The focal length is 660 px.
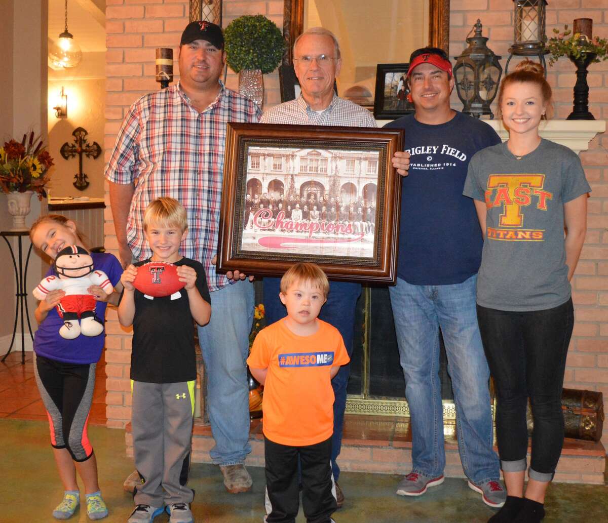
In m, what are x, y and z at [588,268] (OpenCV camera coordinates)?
(1.46, 0.03, 3.39)

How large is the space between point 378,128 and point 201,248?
868 millimetres

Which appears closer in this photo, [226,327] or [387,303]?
[226,327]

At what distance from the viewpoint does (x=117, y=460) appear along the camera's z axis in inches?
130

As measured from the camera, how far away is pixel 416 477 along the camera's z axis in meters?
2.89

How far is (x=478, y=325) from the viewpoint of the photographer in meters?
2.60

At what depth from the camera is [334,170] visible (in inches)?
102

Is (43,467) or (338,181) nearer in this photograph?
(338,181)

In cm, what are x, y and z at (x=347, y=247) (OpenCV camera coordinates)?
(17, -6, 257)

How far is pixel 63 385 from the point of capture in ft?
8.43

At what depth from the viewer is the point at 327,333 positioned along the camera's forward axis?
2.39m

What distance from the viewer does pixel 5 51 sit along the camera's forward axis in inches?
218

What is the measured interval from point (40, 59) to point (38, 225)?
373 cm

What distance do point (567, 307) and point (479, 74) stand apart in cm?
139

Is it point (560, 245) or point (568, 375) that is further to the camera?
point (568, 375)

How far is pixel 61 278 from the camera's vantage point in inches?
99.3

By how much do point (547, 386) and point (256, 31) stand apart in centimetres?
210

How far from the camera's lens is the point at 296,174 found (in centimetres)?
261

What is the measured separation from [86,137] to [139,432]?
999cm

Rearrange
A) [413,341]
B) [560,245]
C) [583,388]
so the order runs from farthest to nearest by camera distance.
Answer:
[583,388] → [413,341] → [560,245]

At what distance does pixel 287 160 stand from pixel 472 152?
73 cm

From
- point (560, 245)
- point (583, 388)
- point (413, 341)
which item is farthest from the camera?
point (583, 388)

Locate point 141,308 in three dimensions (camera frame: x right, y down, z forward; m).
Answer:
(-0.61, 0.18, 2.49)
